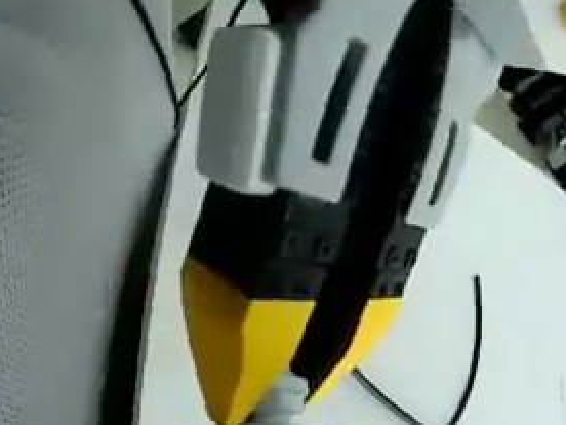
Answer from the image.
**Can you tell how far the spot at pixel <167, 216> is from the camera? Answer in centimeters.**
Approximately 30.7 cm.

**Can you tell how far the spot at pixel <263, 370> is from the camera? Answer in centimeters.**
Approximately 9.4 cm.

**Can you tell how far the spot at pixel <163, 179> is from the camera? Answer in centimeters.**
Approximately 33.6 cm.

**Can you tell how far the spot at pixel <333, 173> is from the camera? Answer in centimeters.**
Approximately 8.8 cm.

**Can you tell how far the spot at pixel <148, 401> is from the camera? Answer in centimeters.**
Approximately 23.6 cm.

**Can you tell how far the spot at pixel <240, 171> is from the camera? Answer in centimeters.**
Approximately 7.7 cm.

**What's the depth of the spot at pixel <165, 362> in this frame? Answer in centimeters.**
Approximately 25.5 cm.

